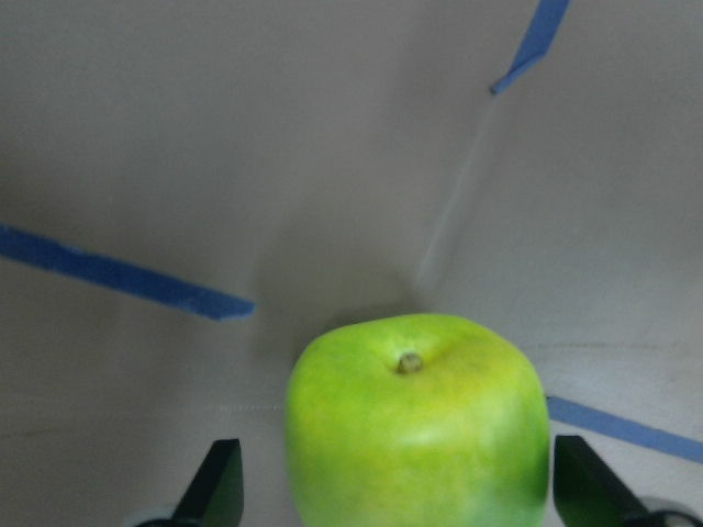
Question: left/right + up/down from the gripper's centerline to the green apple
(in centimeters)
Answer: Move the gripper 0.5 cm to the right and 2.0 cm up.

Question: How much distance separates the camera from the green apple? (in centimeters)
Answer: It's roughly 13.2 cm from the lens.

